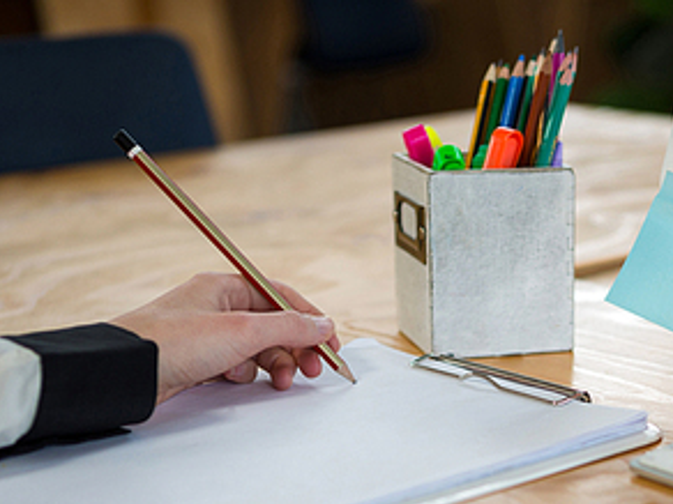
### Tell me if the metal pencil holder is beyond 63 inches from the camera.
no

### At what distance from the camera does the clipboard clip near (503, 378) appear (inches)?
31

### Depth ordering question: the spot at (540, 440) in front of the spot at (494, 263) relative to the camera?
yes

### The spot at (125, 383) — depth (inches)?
28

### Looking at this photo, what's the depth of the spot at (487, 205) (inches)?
33

